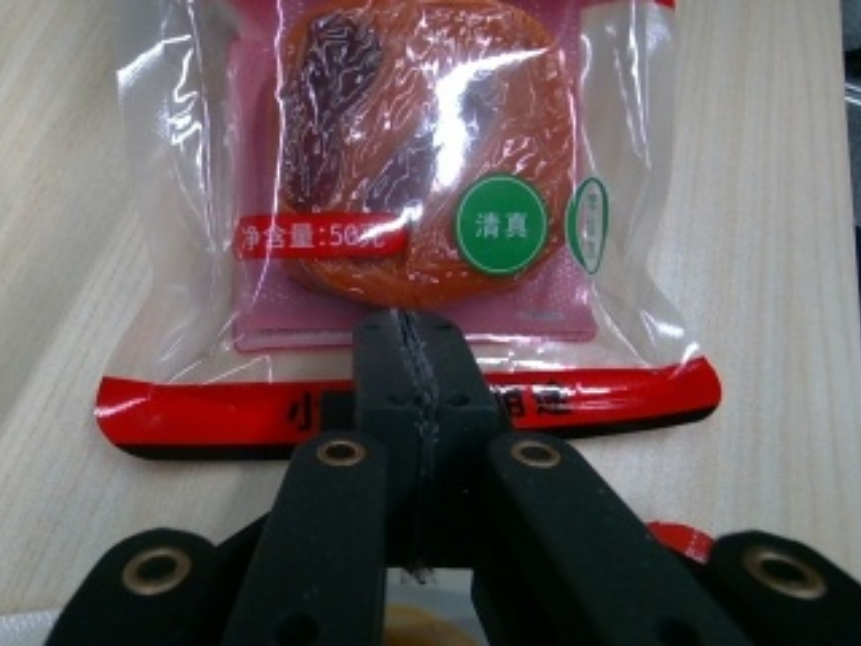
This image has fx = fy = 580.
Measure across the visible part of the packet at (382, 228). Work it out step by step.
Real size ≈ 11.3 cm
Endpoints: (146, 228), (655, 228)
Apparent size = 655 − 146 = 509 px
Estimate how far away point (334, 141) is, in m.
0.088
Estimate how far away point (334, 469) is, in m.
0.065
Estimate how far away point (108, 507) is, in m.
0.100
